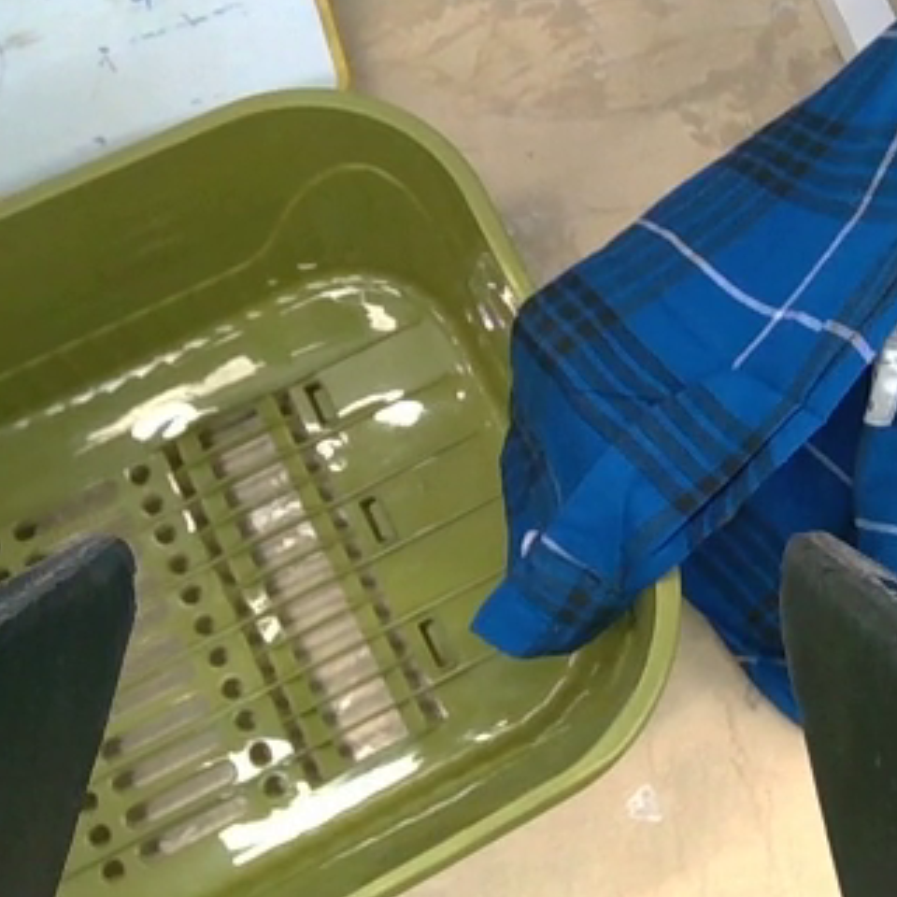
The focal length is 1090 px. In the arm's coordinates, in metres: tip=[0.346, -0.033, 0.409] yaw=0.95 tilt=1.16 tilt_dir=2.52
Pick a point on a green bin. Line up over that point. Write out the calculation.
Green bin: pixel (590, 634)
Going straight down, the gripper lands at: (490, 689)
Gap right in the image: about 0.037 m
Gap up in the image: about 0.013 m
Image right, in the arm's axes = (cos(yaw), sin(yaw)) = (cos(0.95), sin(0.95)) = (0.582, 0.813)
Image up, in the arm's axes = (-sin(yaw), cos(yaw)) = (-0.813, 0.582)
Move = gap right * image right + gap up * image up = 0.037 * (0.582, 0.813) + 0.013 * (-0.813, 0.582) = (0.011, 0.038) m
Target = tip + move = (0.346, -0.033) + (0.011, 0.038) = (0.357, 0.005) m
Length of the move = sqrt(0.011^2 + 0.038^2) = 0.040 m
Already lined up (within 0.02 m)? 0.040 >= 0.02, so no
